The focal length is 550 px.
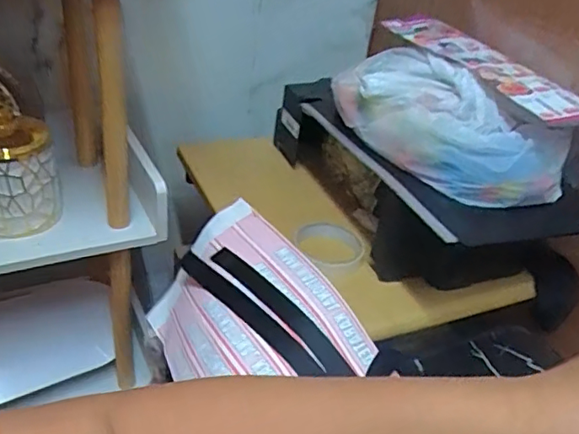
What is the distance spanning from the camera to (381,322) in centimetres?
63.0

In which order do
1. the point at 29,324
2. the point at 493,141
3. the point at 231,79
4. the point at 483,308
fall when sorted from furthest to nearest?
the point at 231,79, the point at 29,324, the point at 483,308, the point at 493,141

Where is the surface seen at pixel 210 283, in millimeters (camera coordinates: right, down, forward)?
(-97, 82, 669)

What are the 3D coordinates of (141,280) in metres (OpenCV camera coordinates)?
(-0.288, 0.123, 1.060)

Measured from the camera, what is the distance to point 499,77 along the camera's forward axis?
0.63 m

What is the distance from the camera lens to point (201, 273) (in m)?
0.68

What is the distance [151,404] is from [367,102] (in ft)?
1.56

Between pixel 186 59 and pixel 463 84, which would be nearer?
pixel 463 84

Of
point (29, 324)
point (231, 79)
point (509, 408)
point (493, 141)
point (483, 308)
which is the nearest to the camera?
point (509, 408)

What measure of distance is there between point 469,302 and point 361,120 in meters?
0.26

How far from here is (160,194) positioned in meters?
0.67

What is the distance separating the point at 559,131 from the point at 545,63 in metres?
0.16

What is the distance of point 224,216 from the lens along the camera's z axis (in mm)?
735

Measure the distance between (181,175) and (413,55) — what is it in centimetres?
44.5

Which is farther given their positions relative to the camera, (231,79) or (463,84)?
(231,79)

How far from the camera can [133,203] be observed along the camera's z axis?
717mm

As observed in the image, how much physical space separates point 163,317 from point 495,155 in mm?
460

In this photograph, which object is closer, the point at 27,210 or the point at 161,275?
the point at 27,210

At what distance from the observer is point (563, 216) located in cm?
63.7

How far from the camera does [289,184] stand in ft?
2.91

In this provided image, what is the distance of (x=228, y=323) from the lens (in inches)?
24.02

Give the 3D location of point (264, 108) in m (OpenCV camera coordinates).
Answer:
(-0.052, -0.221, 1.124)
